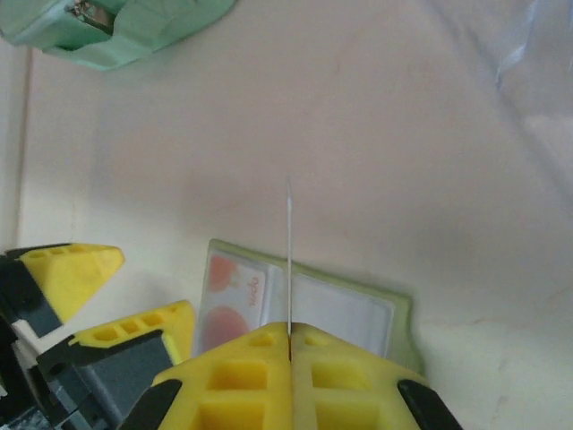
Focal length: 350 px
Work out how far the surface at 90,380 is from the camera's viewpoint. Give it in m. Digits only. 0.148
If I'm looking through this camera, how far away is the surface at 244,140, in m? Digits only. 0.256
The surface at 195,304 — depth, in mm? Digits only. 285
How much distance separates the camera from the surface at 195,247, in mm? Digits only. 287
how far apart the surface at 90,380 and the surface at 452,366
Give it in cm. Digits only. 16.4
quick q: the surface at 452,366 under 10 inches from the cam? yes
